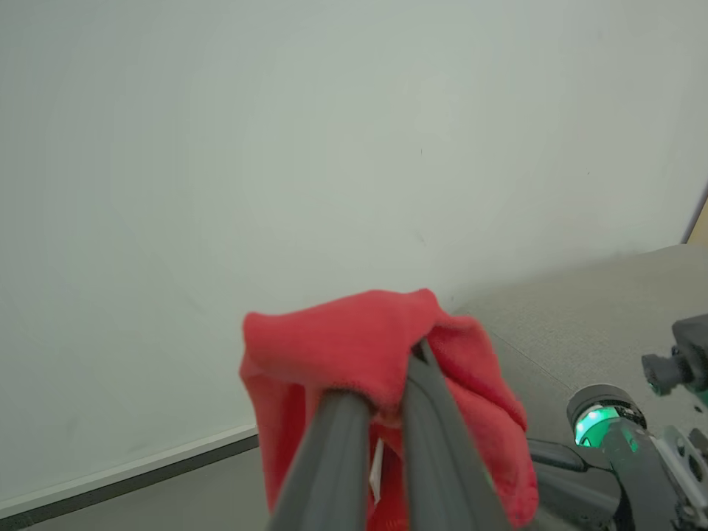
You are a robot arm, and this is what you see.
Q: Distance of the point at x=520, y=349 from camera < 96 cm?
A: Yep
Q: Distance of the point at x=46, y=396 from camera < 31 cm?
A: Nope
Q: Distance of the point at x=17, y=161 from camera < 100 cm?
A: Yep
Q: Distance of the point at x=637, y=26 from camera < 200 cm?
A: Yep
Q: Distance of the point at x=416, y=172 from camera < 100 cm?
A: Yep
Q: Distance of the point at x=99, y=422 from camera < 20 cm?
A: Nope
